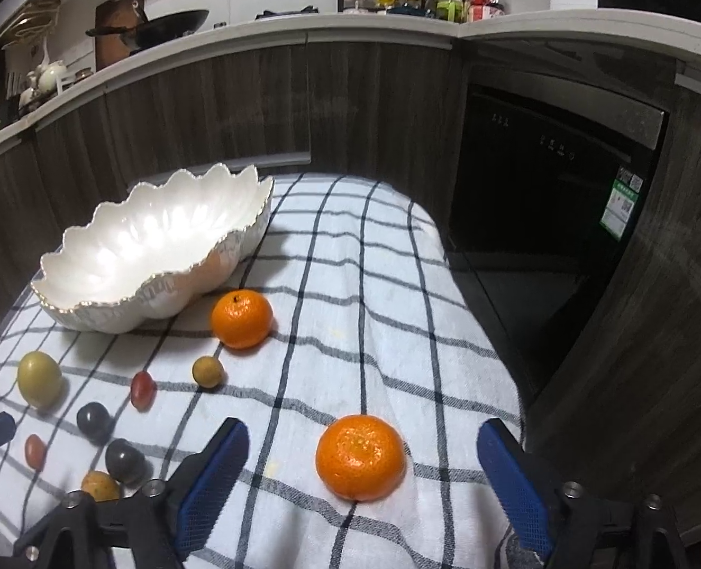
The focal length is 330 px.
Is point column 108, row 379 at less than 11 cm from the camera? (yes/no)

no

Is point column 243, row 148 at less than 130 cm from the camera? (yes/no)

yes

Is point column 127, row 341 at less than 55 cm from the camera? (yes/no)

yes

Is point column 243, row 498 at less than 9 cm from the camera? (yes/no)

no

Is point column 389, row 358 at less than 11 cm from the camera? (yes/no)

no

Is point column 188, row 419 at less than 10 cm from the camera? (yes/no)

no

